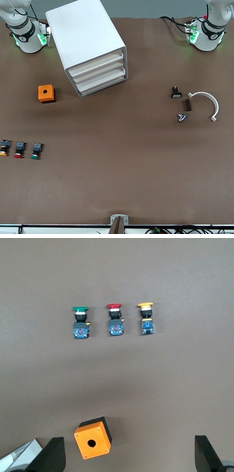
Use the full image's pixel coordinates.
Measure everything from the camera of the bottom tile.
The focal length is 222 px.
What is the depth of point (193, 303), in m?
0.568
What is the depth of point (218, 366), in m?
0.597
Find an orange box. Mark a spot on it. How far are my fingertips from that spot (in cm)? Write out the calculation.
Where the fingertips would meet: at (129, 440), depth: about 16.4 cm
Orange box: at (92, 438), depth: about 56.9 cm
Forward = object depth - fingertip depth = 56.9 - 16.4 = 40.5 cm
Right of the fingertips: about -12.3 cm
Down from the fingertips: about 14.4 cm
Straight-line distance = sqrt(forward^2 + right^2 + down^2) = sqrt(40.5^2 + (-12.3)^2 + 14.4^2) = 44.7 cm
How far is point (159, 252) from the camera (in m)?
0.546
